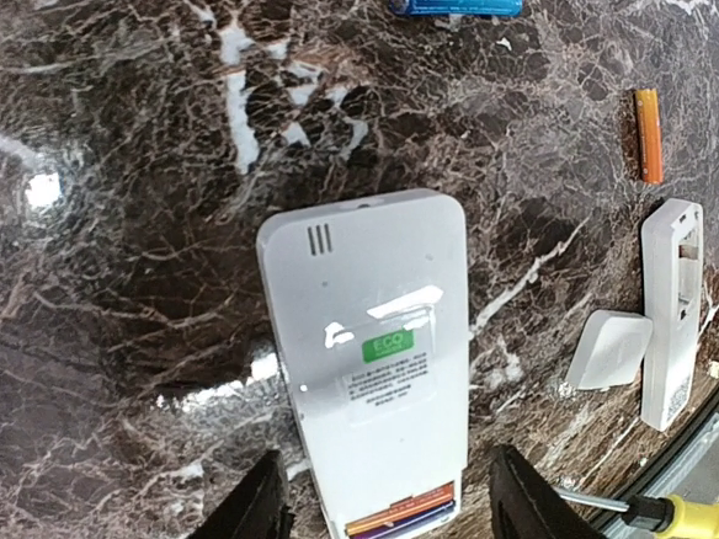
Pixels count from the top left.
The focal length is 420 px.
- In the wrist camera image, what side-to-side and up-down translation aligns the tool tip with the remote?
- left: 0.6cm and up: 2.0cm
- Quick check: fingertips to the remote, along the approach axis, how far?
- 2.6cm
